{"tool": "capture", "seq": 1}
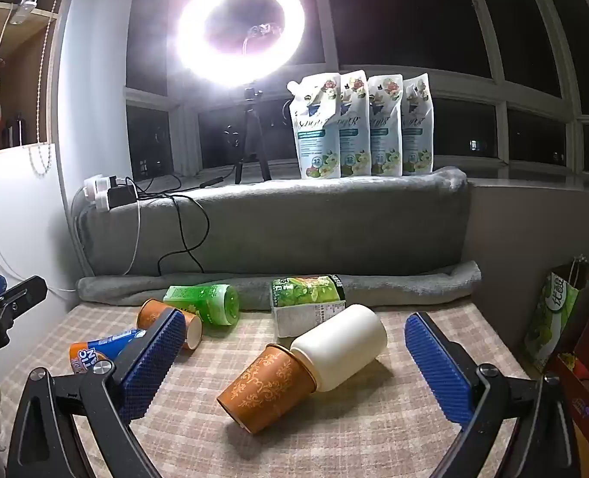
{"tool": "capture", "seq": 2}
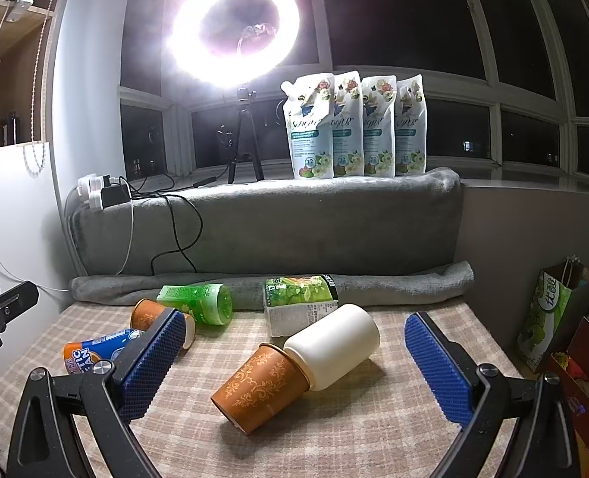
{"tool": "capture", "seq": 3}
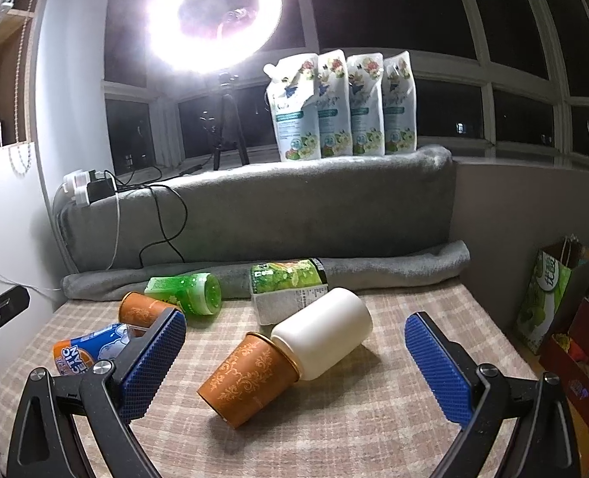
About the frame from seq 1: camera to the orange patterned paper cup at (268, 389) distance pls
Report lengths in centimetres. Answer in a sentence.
Along the camera's viewing axis, the orange patterned paper cup at (268, 389) is 21.5 cm out.

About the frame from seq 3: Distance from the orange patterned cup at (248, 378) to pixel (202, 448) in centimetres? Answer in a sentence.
The vector from pixel (202, 448) to the orange patterned cup at (248, 378) has a length of 9.1 cm.

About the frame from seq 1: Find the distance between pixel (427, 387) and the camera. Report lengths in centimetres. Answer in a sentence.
Pixel (427, 387) lies at roughly 23.8 cm from the camera.

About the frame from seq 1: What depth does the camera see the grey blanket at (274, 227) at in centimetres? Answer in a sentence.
Looking through the camera, the grey blanket at (274, 227) is about 43.1 cm away.

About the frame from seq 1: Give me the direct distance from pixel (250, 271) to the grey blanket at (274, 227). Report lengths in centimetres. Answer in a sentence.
The actual distance between pixel (250, 271) and the grey blanket at (274, 227) is close to 9.3 cm.

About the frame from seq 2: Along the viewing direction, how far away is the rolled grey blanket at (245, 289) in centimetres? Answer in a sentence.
The image puts the rolled grey blanket at (245, 289) at a depth of 42.7 cm.

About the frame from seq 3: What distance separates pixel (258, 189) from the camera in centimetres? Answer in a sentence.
From where the picture was taken, pixel (258, 189) is about 40.2 cm away.

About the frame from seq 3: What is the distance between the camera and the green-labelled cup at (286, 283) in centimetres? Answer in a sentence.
The depth of the green-labelled cup at (286, 283) is 32.3 cm.

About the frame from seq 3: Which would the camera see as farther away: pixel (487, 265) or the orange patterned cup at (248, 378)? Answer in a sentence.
Between pixel (487, 265) and the orange patterned cup at (248, 378), the more distant from the lens is pixel (487, 265).

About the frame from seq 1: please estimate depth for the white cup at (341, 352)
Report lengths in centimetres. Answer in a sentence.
The estimated depth of the white cup at (341, 352) from the camera is 24.8 cm.

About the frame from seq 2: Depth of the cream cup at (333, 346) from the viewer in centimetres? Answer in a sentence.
The distance between the lens and the cream cup at (333, 346) is 25.4 cm.

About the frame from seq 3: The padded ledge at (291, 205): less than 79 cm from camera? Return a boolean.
true

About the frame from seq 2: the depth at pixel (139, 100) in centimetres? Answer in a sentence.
Pixel (139, 100) lies at roughly 78.0 cm from the camera.

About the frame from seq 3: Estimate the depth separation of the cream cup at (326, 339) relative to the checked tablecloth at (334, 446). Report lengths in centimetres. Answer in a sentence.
Subtracting the depth of the checked tablecloth at (334, 446) from that of the cream cup at (326, 339) gives 6.5 cm.

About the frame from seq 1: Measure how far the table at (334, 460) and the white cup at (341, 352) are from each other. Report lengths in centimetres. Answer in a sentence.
The segment joining the table at (334, 460) and the white cup at (341, 352) has a length of 11.3 cm.

